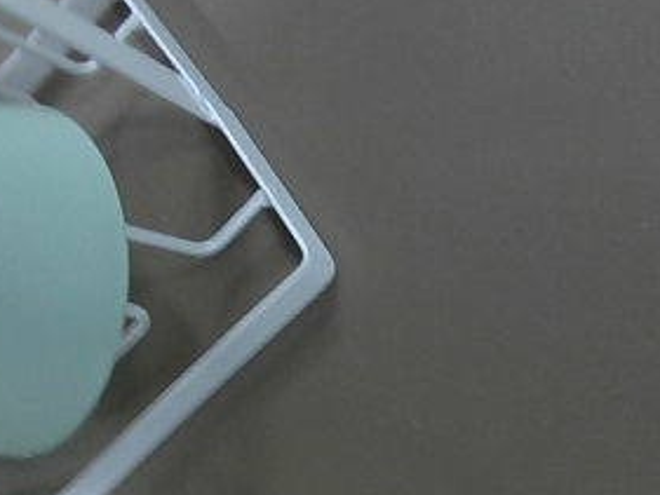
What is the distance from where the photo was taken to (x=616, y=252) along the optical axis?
0.263 m

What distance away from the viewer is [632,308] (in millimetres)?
258

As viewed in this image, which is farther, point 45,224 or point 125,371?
point 125,371

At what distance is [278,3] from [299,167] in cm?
5.4

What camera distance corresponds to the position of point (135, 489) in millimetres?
318

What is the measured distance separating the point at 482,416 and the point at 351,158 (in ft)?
0.274

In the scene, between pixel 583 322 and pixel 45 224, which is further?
pixel 583 322

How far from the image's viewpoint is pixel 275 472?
0.296 metres

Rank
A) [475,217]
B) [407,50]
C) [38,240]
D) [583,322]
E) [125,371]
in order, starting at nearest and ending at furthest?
[38,240] < [583,322] < [475,217] < [407,50] < [125,371]

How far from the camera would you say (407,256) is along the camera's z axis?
0.292 meters

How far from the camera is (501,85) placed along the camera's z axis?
29.0 centimetres

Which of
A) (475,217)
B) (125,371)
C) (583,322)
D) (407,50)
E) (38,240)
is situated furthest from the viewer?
(125,371)

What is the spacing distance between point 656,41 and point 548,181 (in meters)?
0.045

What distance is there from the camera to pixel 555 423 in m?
0.261

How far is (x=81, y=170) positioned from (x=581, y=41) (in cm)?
13.3

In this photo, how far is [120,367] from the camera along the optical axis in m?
0.330

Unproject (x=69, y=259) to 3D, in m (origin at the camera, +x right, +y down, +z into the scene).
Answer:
(-0.049, 0.002, 0.216)

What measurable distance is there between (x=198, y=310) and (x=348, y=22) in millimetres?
94

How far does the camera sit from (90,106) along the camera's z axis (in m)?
0.363

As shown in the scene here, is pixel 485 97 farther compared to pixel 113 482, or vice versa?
pixel 113 482

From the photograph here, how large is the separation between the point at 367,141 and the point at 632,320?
0.093m

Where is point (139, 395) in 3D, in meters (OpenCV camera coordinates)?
(-0.055, 0.043, 0.324)

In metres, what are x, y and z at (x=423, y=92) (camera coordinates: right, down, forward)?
(0.026, -0.043, 0.301)
